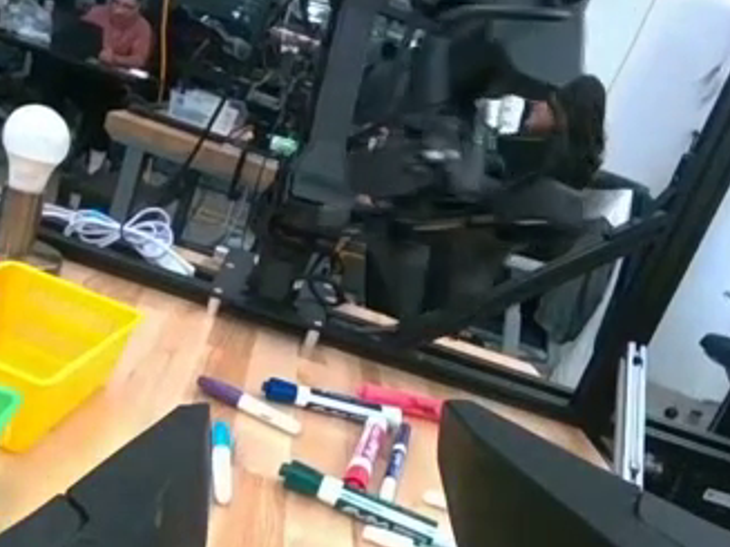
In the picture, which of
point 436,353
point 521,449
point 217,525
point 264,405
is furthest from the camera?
point 436,353

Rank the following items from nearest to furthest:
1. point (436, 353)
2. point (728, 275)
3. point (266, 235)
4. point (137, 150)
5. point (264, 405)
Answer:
point (264, 405), point (266, 235), point (436, 353), point (137, 150), point (728, 275)

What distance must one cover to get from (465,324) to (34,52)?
11.398 ft

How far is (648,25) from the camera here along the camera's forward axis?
3910 millimetres

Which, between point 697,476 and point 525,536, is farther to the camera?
point 697,476

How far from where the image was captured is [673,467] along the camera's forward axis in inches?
32.04

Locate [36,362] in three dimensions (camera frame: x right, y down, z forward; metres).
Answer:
(-0.237, 0.064, 0.494)

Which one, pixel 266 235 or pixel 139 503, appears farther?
pixel 266 235

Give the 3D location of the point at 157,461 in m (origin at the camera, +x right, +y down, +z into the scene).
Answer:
(-0.024, 0.022, 0.080)

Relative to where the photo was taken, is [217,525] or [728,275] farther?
[728,275]

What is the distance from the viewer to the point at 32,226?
65.1cm

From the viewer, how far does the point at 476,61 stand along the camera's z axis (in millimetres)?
491

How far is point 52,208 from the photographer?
2.565 feet

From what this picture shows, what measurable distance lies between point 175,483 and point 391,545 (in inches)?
15.60

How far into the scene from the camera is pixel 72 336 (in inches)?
19.85

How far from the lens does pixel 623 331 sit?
0.783 m

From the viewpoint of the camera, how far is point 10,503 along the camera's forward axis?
34.8cm

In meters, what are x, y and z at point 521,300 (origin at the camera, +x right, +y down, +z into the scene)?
(0.154, 0.028, 0.758)

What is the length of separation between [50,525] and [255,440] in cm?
46.4

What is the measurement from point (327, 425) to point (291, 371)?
92 mm

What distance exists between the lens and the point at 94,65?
344.1 centimetres

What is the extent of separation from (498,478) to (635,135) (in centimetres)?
413.0

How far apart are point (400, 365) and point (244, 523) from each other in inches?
14.88
